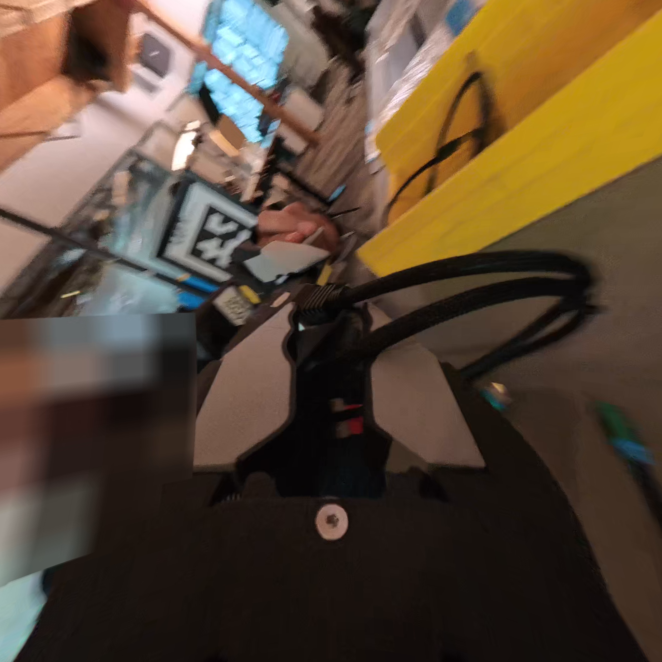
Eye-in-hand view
Of the point at <262, 399> and the point at <426, 200>, the one farther from the camera is the point at <426, 200>.
In terms of distance to the camera, between the point at <346, 395> and the point at <240, 481> the larger belongs to the point at <346, 395>.
The point at <60, 122> lies at roughly 3.57 m from the camera.
Between the point at <237, 605> and the point at <347, 108>, the nearer to the camera turns out to be the point at <237, 605>.
